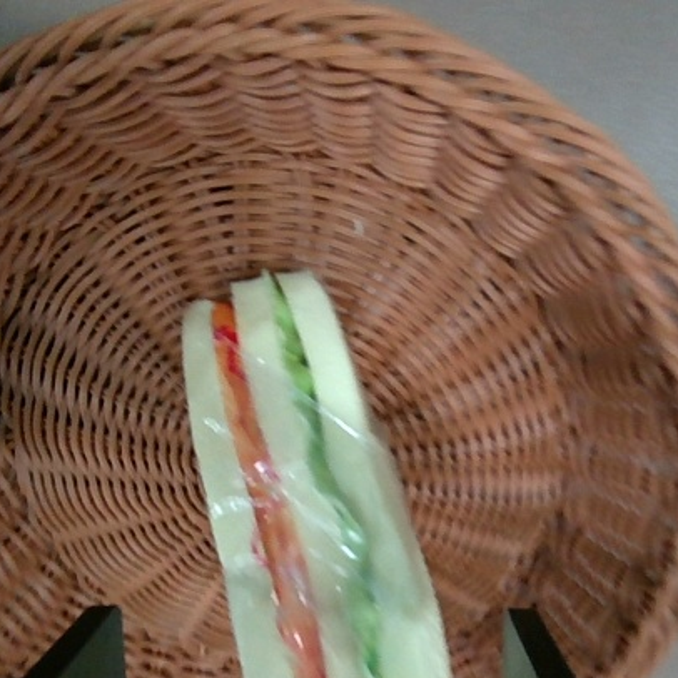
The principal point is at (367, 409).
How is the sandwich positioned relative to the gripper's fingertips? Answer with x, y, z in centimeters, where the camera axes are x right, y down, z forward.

[0.5, 0.3, -0.2]

